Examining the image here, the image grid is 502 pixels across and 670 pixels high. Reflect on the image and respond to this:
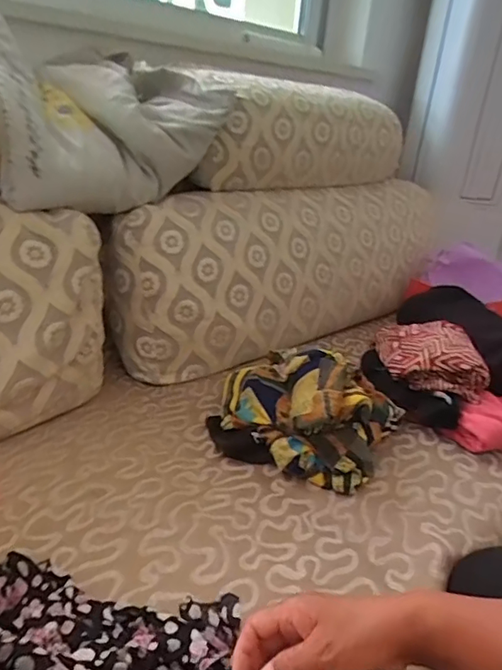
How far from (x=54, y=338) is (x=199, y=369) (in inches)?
11.66

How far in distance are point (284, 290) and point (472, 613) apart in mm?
742

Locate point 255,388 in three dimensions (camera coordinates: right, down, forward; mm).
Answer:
(8, 88, 832)

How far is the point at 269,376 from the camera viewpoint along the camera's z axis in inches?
33.66

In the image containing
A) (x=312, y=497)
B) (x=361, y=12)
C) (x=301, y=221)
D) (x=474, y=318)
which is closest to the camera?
(x=312, y=497)

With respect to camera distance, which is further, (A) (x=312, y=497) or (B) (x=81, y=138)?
(B) (x=81, y=138)

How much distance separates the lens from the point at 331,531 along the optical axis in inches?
26.00

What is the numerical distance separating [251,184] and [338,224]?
22.7 centimetres

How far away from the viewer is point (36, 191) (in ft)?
2.49

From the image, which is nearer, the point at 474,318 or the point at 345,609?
the point at 345,609

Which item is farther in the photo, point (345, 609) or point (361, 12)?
point (361, 12)

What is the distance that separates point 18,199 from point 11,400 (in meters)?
0.30

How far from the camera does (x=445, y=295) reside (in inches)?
40.53

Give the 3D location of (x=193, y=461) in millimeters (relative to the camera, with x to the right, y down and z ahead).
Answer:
(-86, 190, 755)

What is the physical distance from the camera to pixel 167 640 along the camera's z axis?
455 millimetres

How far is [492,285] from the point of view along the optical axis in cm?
116.0

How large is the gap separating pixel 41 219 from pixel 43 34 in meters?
0.48

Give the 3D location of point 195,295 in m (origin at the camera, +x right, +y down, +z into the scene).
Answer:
(-0.102, -0.074, 0.929)

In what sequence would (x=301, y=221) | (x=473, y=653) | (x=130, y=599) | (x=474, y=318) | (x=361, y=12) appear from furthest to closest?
(x=361, y=12)
(x=301, y=221)
(x=474, y=318)
(x=130, y=599)
(x=473, y=653)

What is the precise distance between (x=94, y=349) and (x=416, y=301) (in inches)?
24.49

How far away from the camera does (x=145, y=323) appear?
35.97 inches

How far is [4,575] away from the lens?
1.659ft

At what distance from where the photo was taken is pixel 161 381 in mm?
967
